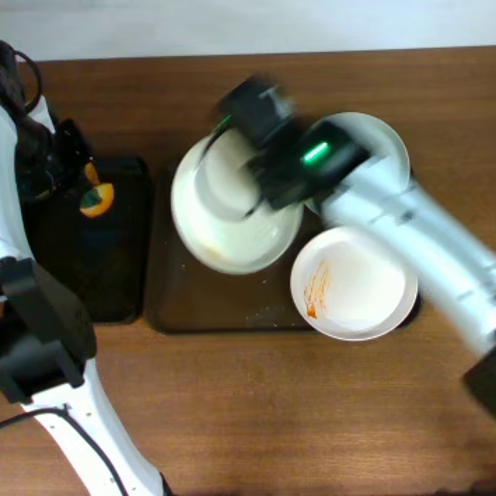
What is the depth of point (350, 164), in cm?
53.2
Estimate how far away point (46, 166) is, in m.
0.730
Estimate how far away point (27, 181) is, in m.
0.756
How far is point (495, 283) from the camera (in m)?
0.497
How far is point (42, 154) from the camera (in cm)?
71.4
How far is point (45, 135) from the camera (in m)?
0.714
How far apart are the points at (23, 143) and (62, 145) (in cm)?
7.2
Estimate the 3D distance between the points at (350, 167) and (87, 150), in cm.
38.8
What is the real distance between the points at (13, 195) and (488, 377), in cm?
44.0
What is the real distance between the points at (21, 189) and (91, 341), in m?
0.275
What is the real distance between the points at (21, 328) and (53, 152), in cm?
26.2
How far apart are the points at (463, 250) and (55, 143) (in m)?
0.496
